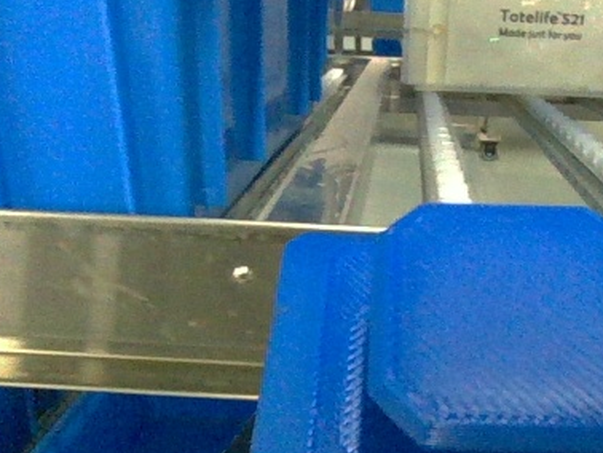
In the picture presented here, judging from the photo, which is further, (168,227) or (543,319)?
(168,227)

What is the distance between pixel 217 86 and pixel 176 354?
13.2 cm

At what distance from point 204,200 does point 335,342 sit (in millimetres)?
284

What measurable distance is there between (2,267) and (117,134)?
81 mm

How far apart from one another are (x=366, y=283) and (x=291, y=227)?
22.0 cm

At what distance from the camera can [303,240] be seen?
0.078 m

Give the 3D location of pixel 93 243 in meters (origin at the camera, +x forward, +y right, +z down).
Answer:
(0.304, -0.091, 0.008)

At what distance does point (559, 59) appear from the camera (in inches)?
34.73

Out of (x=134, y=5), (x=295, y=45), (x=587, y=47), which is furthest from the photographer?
(x=587, y=47)

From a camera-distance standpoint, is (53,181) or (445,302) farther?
(53,181)

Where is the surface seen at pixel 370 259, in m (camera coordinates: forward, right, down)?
(0.067, 0.007, 0.003)

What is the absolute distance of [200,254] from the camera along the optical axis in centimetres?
29.7

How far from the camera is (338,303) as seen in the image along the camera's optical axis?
0.069m

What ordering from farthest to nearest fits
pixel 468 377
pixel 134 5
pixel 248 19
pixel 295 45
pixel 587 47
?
pixel 587 47
pixel 295 45
pixel 248 19
pixel 134 5
pixel 468 377

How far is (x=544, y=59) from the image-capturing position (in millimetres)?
885

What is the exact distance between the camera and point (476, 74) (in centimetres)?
90.5

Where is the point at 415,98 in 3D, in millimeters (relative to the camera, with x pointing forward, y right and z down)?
(911, 162, -183)

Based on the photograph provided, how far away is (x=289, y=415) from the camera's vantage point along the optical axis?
2.50 inches

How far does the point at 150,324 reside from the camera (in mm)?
312

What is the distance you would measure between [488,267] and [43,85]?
288 millimetres

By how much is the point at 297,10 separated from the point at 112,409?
606 millimetres

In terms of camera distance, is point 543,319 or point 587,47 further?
point 587,47

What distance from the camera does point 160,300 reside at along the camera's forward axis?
308mm
